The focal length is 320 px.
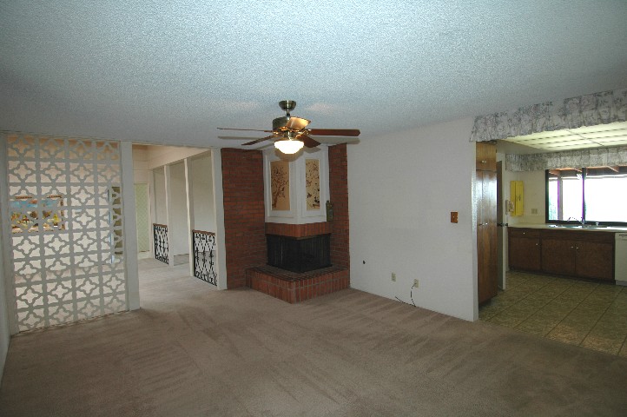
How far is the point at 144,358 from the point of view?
320 cm

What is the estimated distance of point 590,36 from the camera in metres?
1.83

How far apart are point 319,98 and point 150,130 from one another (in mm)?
2366

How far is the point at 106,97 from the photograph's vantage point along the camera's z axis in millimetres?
2684

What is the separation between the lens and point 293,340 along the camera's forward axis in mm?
3471

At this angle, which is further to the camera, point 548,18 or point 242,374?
point 242,374

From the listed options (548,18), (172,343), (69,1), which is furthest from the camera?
(172,343)

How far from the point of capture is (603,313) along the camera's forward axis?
13.2ft

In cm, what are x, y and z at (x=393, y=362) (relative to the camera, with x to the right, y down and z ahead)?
(74, 142, 297)

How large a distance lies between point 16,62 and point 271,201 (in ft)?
12.9

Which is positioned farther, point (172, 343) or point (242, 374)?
point (172, 343)

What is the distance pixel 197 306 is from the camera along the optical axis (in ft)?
15.4

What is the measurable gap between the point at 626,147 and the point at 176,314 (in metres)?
7.42

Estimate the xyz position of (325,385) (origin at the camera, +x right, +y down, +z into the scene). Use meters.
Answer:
(0.10, 1.45, 2.65)

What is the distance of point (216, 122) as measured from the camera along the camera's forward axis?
3660mm

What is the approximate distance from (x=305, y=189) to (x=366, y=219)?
3.53 ft

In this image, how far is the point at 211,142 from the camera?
4.87 meters

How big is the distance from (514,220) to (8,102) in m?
7.83

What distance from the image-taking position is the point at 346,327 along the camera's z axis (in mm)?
3811

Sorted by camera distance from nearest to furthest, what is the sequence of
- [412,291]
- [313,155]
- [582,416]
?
1. [582,416]
2. [412,291]
3. [313,155]

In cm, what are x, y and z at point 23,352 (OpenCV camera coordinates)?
(-302, 150, 337)

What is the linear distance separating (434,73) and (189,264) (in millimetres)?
6162

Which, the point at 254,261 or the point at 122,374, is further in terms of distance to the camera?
the point at 254,261
